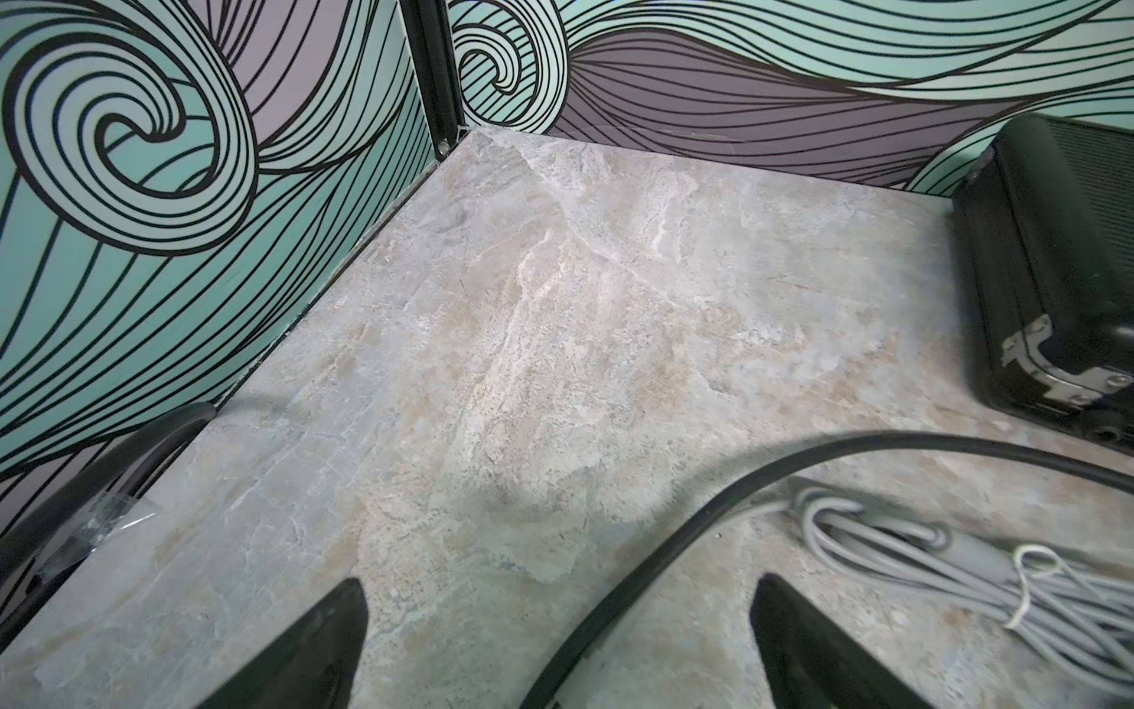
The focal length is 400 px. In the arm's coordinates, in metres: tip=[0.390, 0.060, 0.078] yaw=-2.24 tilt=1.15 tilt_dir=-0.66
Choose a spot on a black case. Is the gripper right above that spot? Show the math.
Black case: pixel (1022, 272)
Going straight down, the gripper lands at: (564, 631)
Gap right in the image ≈ 0.239 m
Gap up in the image ≈ 0.142 m
Image right, in the arm's axes = (cos(yaw), sin(yaw)) = (cos(-2.24), sin(-2.24)) = (-0.620, -0.784)
Image up, in the arm's axes = (-sin(yaw), cos(yaw)) = (0.784, -0.620)
Move = gap right × image right + gap up × image up = 0.239 × (-0.620, -0.784) + 0.142 × (0.784, -0.620) = (-0.037, -0.275) m
Goal = tip + move = (0.390, 0.060) + (-0.037, -0.275) = (0.353, -0.215) m
Distance to move = √((-0.037)² + (-0.275)²) = 0.277 m
Lined up (within 0.02 m)? 0.277 ≥ 0.02, so no
